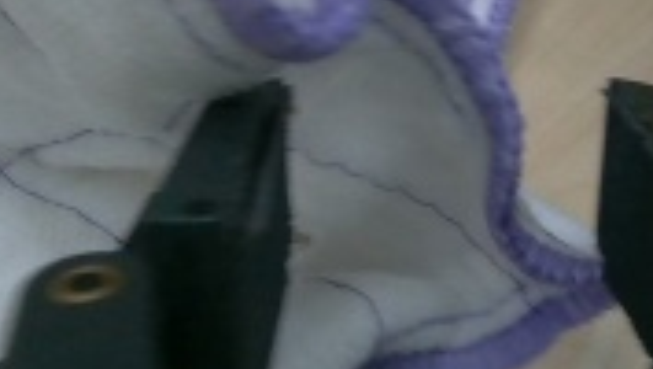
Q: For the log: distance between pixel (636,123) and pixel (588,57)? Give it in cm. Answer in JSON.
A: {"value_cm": 9.2}
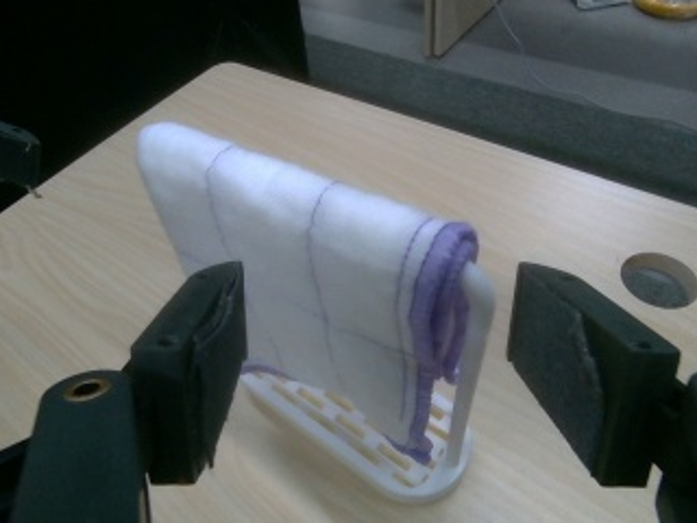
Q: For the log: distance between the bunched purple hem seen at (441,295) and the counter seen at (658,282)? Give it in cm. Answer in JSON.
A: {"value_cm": 28.8}
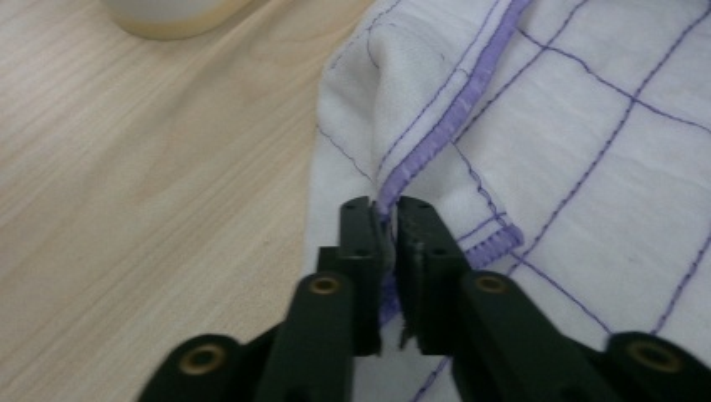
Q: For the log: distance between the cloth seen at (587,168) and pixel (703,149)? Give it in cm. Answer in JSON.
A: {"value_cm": 5.0}
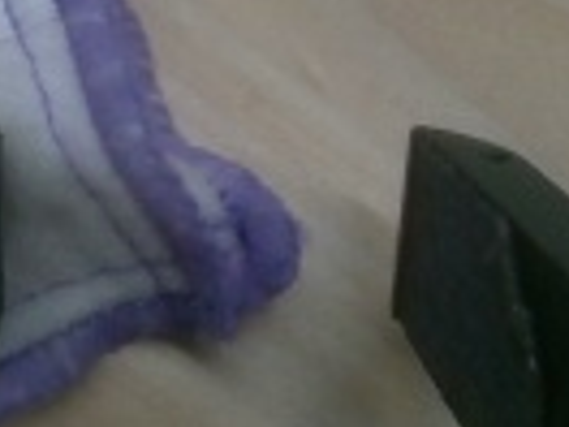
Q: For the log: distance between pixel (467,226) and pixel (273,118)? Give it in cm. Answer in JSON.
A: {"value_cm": 4.4}
